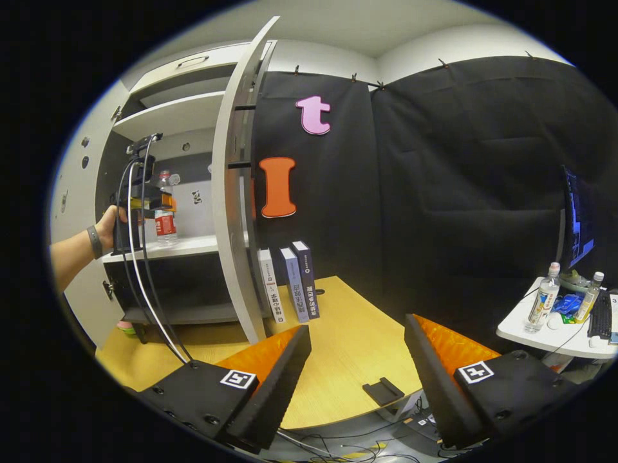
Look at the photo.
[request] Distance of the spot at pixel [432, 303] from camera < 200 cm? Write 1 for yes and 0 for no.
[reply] 1
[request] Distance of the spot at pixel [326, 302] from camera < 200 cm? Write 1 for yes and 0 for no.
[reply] 1
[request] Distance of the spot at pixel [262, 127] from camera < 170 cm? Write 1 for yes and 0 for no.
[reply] 1
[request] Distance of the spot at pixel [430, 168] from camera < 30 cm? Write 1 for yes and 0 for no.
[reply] 0
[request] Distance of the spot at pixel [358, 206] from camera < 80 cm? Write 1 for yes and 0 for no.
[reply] 0
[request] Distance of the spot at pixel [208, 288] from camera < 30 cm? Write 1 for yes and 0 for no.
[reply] 0
